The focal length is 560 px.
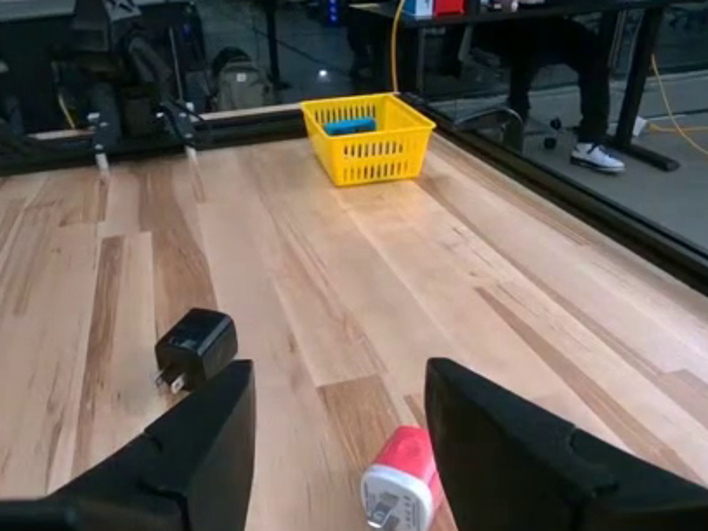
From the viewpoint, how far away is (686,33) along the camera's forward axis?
4.954m

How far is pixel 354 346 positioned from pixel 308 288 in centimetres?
7.9

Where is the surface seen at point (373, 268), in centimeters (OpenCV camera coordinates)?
(1.4, 0.2, 44.8)

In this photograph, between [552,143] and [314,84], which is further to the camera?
[314,84]

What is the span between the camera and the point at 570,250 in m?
0.469

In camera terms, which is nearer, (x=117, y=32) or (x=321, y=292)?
(x=321, y=292)

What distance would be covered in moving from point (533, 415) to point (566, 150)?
12.909 feet

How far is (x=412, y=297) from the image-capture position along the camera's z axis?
1.336 ft

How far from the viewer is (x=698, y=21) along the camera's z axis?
193.72 inches

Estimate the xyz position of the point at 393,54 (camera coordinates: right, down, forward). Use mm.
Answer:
(206, -1164, 3174)

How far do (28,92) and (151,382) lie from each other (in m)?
1.038

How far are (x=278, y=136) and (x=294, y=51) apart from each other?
3620 millimetres

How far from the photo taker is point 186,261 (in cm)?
46.2

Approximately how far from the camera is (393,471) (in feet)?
0.739

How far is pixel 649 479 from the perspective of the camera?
65 mm

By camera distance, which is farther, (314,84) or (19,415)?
(314,84)

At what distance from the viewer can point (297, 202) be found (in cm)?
57.6

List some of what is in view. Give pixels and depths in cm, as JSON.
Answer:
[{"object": "red-and-white plug", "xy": [399, 481], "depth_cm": 22.1}, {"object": "black plug", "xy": [195, 347], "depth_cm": 30.0}]
